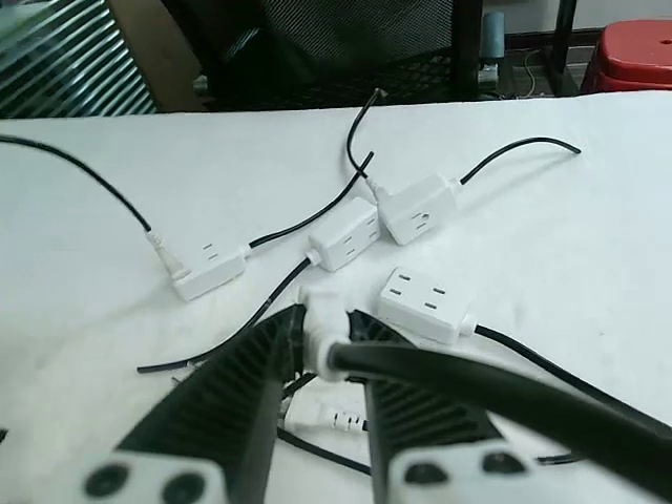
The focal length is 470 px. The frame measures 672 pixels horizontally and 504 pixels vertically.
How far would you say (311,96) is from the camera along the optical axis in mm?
712

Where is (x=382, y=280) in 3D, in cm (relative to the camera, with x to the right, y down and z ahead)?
(2.3, 1.8, 30.4)

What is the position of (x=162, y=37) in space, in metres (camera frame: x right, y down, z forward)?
(-0.374, -0.436, 0.963)

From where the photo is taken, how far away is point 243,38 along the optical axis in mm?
709

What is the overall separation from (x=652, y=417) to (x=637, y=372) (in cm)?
2.5

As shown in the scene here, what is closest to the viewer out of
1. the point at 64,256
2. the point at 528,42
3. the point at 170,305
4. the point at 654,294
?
the point at 654,294

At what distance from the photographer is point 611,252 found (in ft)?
0.97

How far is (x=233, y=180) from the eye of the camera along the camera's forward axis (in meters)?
0.40

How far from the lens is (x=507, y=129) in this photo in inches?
15.61

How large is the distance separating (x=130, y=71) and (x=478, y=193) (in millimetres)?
1008

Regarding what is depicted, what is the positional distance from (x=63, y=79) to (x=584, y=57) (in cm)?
150.9

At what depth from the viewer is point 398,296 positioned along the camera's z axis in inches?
10.78

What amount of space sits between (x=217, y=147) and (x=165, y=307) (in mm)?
183

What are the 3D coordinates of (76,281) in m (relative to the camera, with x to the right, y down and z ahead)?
(-0.193, 0.021, 0.339)

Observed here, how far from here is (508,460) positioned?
0.08 meters

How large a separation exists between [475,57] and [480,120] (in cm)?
29.6

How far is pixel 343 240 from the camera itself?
1.016 ft

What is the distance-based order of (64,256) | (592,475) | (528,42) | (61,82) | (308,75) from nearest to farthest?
(592,475), (64,256), (308,75), (61,82), (528,42)

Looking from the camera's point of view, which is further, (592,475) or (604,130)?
(604,130)

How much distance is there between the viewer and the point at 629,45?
1006 mm

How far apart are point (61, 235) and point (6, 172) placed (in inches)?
5.64

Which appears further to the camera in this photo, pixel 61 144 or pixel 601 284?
pixel 61 144

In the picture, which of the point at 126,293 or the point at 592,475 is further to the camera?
the point at 126,293
